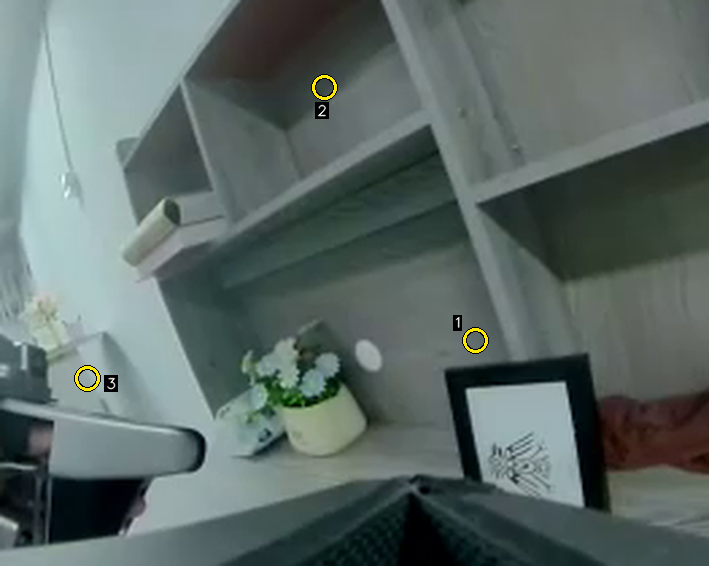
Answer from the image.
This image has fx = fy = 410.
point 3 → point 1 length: 1.629 m
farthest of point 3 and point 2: point 3
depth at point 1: 0.459 m
